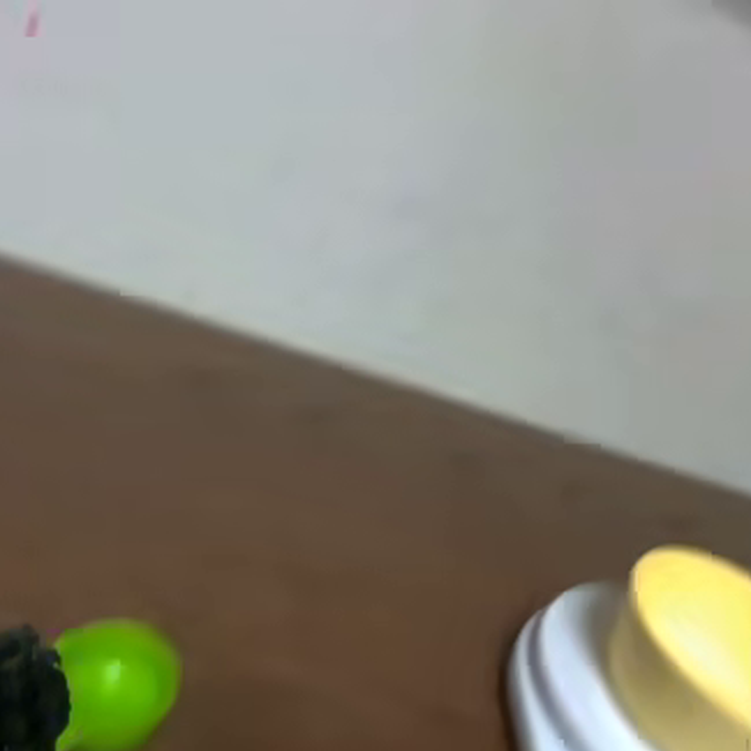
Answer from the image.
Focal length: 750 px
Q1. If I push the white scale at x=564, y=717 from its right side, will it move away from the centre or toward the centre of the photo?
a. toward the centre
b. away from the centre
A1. a

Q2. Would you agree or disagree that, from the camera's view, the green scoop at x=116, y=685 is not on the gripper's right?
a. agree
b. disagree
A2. a

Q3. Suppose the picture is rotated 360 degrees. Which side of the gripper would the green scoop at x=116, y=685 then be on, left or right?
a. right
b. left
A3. b

